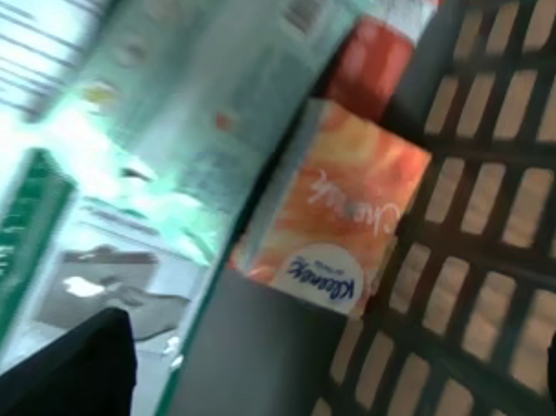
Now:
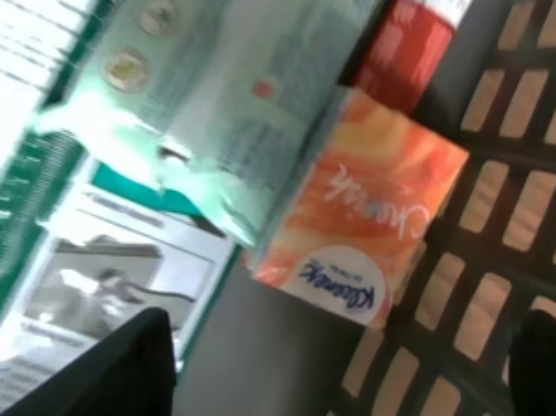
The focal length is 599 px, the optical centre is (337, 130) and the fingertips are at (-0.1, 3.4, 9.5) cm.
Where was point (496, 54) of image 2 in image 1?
[452, 62]
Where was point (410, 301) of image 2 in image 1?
[384, 289]
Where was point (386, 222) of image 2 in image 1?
[363, 220]
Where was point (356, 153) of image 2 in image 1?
[334, 159]
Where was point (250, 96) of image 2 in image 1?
[210, 127]
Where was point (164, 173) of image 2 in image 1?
[126, 193]
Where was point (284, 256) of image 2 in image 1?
[272, 256]
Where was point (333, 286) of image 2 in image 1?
[317, 280]
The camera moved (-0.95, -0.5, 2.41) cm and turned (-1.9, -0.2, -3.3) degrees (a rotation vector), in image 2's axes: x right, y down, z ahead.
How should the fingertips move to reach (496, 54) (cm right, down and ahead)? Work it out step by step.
Same point in image 1: (452, 62)
Lens distortion: small
Corrected for the turn = (452, 62) rotated by (1.9, 0.2, 3.3) degrees = (459, 49)
Disparity in x = 459 - 496 = -37 px
Pixels from centre = 459 - 337 = 122 px
Depth = (focal length · move right - pixels from centre · move ahead) / disparity = (599 · (-0.95) - 122 · 2.41) / (-37) = (-569.05 - 294.02) / (-37) = -863.07 / (-37) = 23.3 cm
Right of the camera = (x - centre x) · depth / focal length = (496 - 337) · 23.3 / 599 = 6.2 cm
Down from the camera = (y - centre y) · depth / focal length = (54 - 130) · 23.3 / 599 = -3.0 cm
Offset = (right, down, depth) - fingertips = (6.2, -3.0, 23.3) - (-0.1, 3.4, 9.5) = (6.3, -6.4, 13.8) cm
Between the fingers? no
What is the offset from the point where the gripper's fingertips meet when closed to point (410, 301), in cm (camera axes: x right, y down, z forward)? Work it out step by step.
Same point in image 1: (384, 289)
Lens distortion: small
Corrected for the turn = (384, 289) rotated by (1.9, 0.2, 3.3) degrees = (377, 270)
Disparity in x = 377 - 410 = -33 px
Pixels from centre = 377 - 337 = 40 px
Depth = (focal length · move right - pixels from centre · move ahead) / disparity = (599 · (-0.95) - 40 · 2.41) / (-33) = (-569.05 - 96.4) / (-33) = -665.45 / (-33) = 20.2 cm
Right of the camera = (x - centre x) · depth / focal length = (410 - 337) · 20.2 / 599 = 2.5 cm
Down from the camera = (y - centre y) · depth / focal length = (301 - 130) · 20.2 / 599 = 5.8 cm
Offset = (right, down, depth) - fingertips = (2.5, 5.8, 20.2) - (-0.1, 3.4, 9.5) = (2.6, 2.4, 10.7) cm
Between the fingers? no
